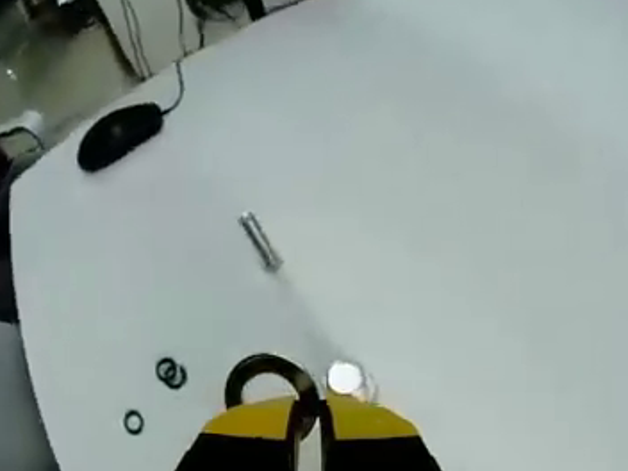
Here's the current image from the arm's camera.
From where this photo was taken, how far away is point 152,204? It's roughly 0.330 m from the lens.
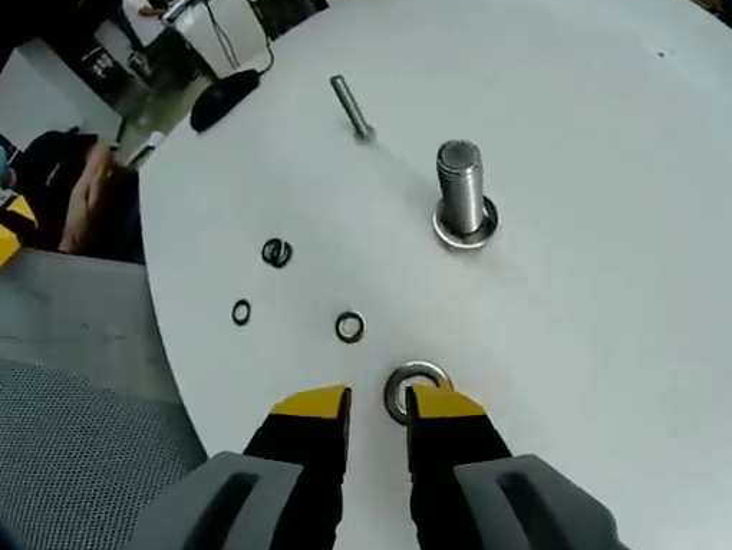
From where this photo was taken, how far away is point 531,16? It's roughly 0.218 m from the lens.
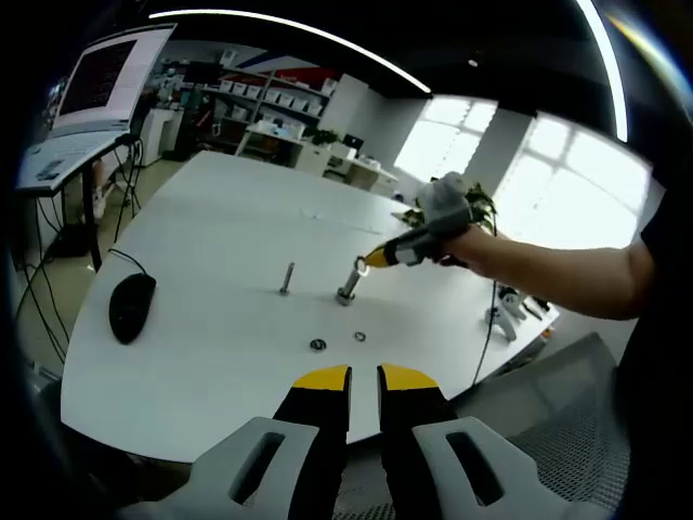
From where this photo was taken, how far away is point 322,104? It's roughly 4.477 m from the lens.
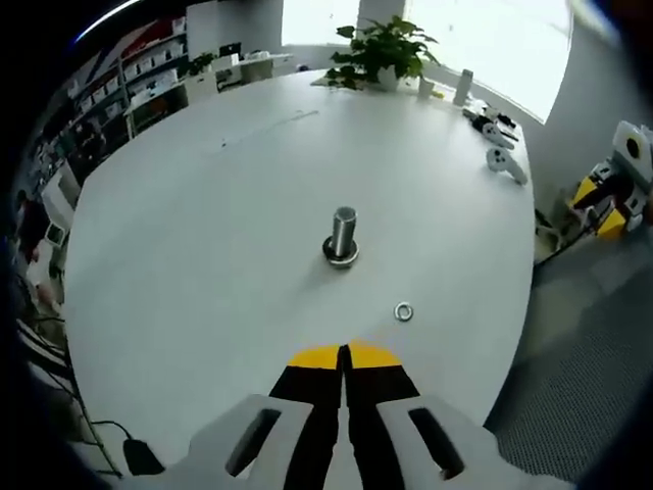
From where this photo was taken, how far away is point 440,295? It's roughly 0.215 m from the lens.
